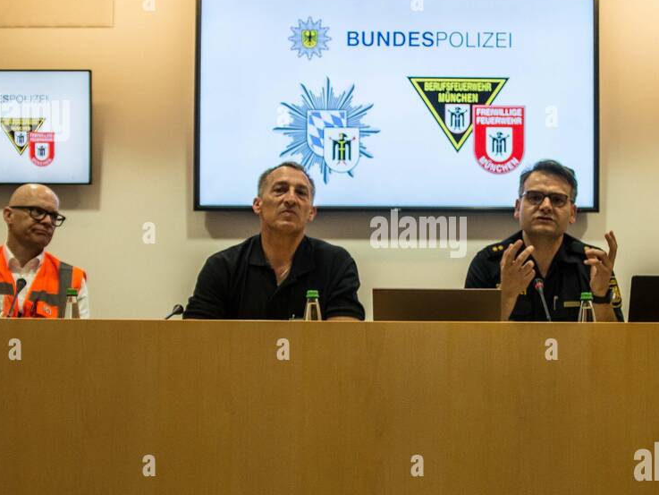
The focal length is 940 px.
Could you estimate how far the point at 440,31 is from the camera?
4.17 metres

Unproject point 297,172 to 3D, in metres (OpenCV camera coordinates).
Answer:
(-0.11, -0.25, 3.22)

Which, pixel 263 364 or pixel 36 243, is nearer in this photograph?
pixel 263 364

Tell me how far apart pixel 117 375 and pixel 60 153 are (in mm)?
2590

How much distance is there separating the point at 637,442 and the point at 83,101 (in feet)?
10.5

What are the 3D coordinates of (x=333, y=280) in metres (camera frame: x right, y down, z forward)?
(0.01, 0.11, 3.21)

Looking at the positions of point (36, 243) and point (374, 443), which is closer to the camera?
point (374, 443)

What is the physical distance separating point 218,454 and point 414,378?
1.36 ft

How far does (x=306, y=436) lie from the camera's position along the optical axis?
1860mm

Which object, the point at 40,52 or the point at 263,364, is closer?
the point at 263,364

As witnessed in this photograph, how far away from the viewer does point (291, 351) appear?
6.22 ft

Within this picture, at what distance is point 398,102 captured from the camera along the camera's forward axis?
419 cm

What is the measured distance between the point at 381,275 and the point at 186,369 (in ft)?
7.90

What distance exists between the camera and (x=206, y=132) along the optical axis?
4.23m

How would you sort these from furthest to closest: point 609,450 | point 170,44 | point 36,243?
point 170,44, point 36,243, point 609,450

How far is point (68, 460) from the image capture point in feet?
6.24

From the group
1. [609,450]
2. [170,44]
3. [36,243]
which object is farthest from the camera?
[170,44]

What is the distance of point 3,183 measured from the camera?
432 centimetres

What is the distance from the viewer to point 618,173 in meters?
4.21

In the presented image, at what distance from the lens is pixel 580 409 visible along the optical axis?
1821mm

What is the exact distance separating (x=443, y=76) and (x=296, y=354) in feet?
8.36

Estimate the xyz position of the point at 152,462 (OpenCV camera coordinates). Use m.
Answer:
(-0.35, 0.42, 1.88)

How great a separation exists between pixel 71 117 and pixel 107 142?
7.4 inches
